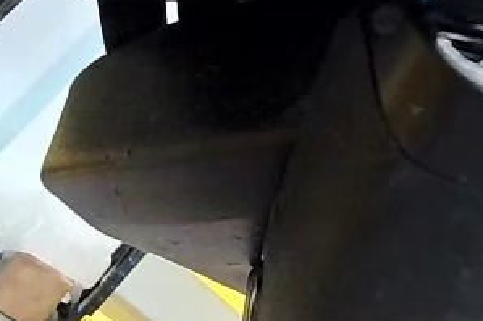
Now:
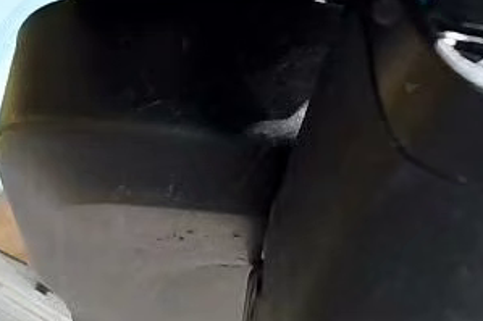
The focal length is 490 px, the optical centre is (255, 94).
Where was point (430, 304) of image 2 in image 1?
on the gripper
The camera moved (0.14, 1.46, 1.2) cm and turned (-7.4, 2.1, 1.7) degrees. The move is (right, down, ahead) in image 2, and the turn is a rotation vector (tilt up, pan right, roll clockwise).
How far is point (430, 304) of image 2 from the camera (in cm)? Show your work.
Same point in image 1: it moves with the camera, so can't triangulate
Depth ≈ 8.7 cm
